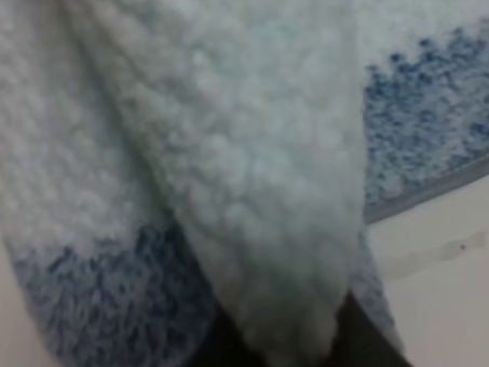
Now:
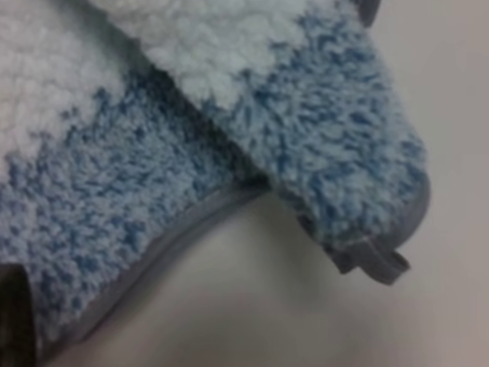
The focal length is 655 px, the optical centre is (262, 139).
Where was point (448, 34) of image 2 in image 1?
out of view
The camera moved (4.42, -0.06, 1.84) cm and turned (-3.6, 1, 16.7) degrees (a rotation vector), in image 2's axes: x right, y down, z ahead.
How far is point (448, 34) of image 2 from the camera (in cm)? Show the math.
In image 1: out of view, so can't triangulate
Depth ≈ 21.9 cm
